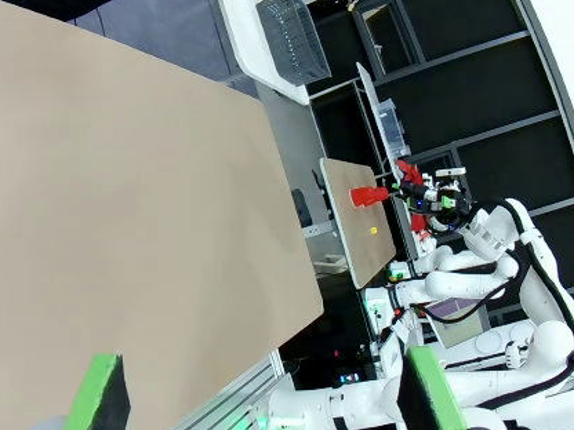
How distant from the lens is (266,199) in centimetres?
115.9

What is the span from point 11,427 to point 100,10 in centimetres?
228.6

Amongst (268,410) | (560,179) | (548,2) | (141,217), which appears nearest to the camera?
(141,217)

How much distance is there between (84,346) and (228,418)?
0.541 m

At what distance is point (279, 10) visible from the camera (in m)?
1.642

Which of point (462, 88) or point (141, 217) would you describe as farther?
point (462, 88)

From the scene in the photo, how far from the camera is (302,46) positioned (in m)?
1.663

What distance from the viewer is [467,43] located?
418.8 cm

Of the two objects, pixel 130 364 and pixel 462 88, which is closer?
pixel 130 364

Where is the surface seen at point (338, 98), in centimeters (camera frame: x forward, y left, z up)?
(474.5, -50.5, 112.8)

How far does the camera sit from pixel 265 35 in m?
1.637

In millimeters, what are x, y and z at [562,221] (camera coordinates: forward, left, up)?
(4119, -2527, -47)

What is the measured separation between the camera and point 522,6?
12.821 feet

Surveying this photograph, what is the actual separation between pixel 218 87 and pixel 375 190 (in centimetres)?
177.0

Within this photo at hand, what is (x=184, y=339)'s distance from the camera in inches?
27.83

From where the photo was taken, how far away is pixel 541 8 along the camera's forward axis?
12.243ft

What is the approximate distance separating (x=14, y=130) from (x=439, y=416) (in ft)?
1.816

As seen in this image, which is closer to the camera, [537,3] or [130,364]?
[130,364]

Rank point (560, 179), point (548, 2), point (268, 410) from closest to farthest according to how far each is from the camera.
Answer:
1. point (268, 410)
2. point (548, 2)
3. point (560, 179)

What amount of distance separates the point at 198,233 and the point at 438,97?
3994 mm

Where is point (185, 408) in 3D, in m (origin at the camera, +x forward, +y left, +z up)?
(0.658, 0.141, -0.273)

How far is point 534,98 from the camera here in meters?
4.045

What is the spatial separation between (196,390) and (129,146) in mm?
375
